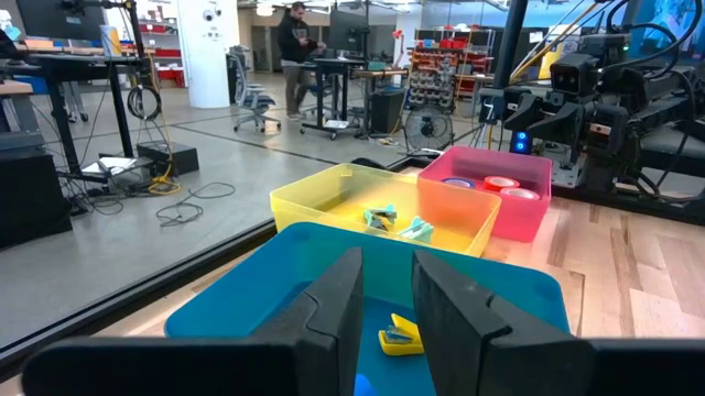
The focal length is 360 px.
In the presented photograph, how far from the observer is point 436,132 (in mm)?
4374

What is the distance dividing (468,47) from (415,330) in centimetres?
450.7

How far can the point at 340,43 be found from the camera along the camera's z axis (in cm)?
443.0

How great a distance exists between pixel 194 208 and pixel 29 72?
153.6cm

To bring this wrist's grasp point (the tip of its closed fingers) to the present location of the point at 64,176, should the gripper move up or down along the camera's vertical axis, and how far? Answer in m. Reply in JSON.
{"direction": "up", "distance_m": 0.227}

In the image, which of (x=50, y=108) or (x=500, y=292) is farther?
(x=50, y=108)

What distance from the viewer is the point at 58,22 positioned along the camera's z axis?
249.1 cm

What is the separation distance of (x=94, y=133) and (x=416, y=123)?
12.291ft

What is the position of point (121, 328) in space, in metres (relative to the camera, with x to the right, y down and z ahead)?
(-0.220, 0.119, 0.332)

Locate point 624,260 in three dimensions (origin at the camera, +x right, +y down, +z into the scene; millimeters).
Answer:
(388, 84, 510)

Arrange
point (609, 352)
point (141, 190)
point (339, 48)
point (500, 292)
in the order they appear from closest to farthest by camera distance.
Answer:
1. point (609, 352)
2. point (500, 292)
3. point (141, 190)
4. point (339, 48)

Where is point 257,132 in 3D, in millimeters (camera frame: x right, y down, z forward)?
(-1353, -958, 4911)

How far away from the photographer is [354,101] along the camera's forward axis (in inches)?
203.57

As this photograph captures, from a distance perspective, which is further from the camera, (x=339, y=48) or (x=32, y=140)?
(x=339, y=48)

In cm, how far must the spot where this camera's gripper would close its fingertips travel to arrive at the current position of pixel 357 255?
1.4

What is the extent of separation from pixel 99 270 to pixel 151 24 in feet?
14.260

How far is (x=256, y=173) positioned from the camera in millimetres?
3573

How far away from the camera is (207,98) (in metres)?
5.378

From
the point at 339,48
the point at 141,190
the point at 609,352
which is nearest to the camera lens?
the point at 609,352

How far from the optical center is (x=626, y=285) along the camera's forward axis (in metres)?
0.454

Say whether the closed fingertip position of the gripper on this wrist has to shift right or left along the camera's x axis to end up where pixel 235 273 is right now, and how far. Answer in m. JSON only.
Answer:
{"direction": "left", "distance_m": 0.112}

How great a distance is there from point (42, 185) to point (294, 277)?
2780mm

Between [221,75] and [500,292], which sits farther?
[221,75]

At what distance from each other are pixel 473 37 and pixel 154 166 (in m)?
3.803

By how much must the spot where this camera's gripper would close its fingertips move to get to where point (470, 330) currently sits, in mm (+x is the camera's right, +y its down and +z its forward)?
(11, 4, -46)

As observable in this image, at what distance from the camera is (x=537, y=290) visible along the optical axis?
302 mm

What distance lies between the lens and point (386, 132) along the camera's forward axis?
4803 millimetres
